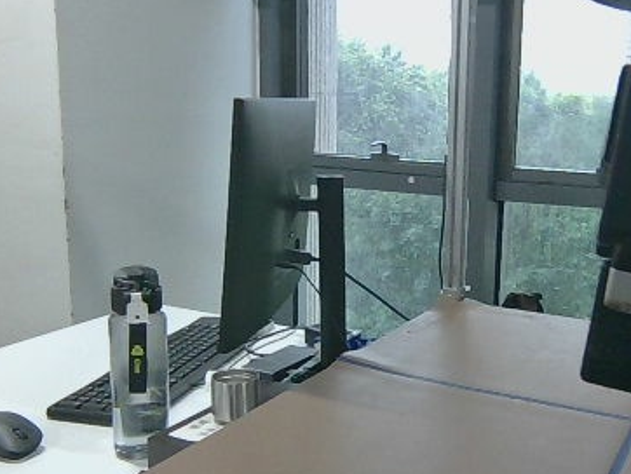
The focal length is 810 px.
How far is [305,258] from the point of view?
4.254 feet

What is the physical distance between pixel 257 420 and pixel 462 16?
0.78 meters

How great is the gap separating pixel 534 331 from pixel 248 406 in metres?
0.50

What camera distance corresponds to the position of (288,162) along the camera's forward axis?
1.21 metres

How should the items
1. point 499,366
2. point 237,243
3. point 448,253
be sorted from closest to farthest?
point 237,243 < point 499,366 < point 448,253

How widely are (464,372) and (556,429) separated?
0.678 ft

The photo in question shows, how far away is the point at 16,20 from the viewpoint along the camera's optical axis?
7.627ft

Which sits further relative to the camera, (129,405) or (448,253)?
(448,253)

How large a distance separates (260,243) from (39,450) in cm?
38.0

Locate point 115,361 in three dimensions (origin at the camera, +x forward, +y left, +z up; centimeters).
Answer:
(102.0, 24.1, -15.3)

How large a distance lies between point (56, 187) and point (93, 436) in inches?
54.39

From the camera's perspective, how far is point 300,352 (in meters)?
1.38

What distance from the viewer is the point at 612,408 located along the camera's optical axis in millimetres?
926

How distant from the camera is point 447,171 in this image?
1.37 m

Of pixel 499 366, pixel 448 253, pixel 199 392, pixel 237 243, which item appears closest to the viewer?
pixel 237 243

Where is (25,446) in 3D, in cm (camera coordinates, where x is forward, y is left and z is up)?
(104.7, 35.8, -26.2)

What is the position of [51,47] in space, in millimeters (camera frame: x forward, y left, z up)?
(2290, 702, 506)

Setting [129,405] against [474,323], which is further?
[474,323]

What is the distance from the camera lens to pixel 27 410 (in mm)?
1189

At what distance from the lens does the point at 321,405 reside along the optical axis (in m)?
0.95

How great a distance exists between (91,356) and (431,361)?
0.62 meters

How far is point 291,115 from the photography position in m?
1.22
